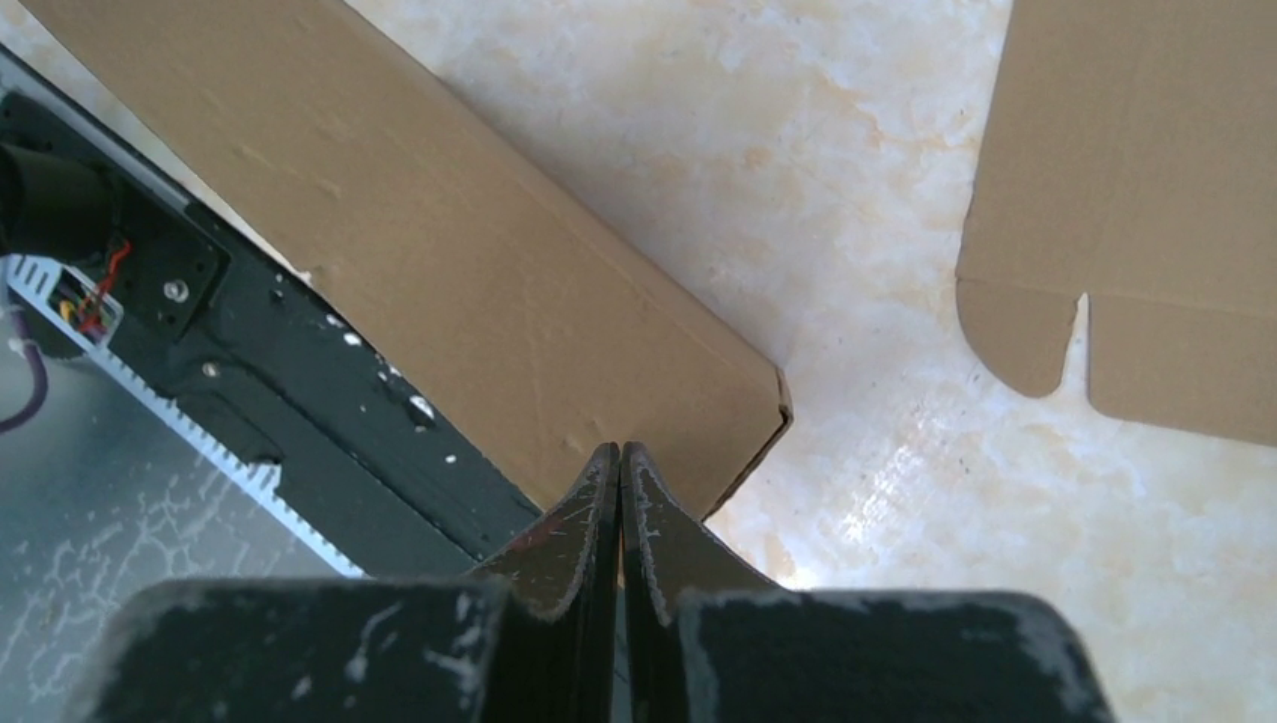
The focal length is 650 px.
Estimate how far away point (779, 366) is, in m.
0.34
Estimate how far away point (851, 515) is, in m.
0.34
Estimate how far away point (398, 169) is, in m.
0.17
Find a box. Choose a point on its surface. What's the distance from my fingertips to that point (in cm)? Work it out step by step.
Where the fingertips would meet: at (621, 456), depth ≈ 14.9 cm
Box: at (542, 332), depth ≈ 16.3 cm
Forward = object depth - fingertip depth = 16.3 - 14.9 = 1.4 cm
Right of the fingertips ≈ -2.0 cm
Down from the fingertips ≈ -2.9 cm
Total distance = √(forward² + right² + down²) = √(1.4² + (-2.0)² + (-2.9)²) = 3.8 cm
